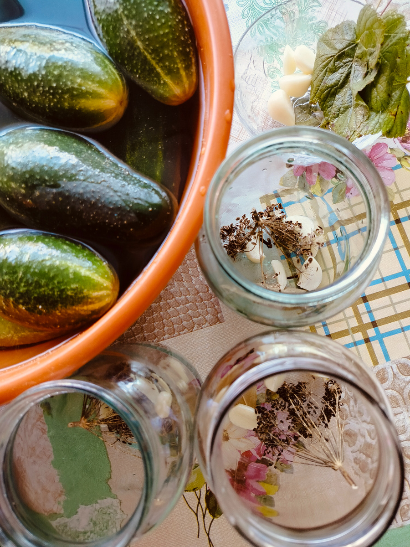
How wide is the peeled garlic clove seen at [281, 107], for grasping purposes? 1.5 cm
need width of the jar mouth seen at [325, 152] 8.8 cm
Across, is the glass jar seen at [292, 226] bigger than 7.6 cm? True or false? true
Quick check: width of the dark green cucumber seen at [154, 139]? 5.2 cm
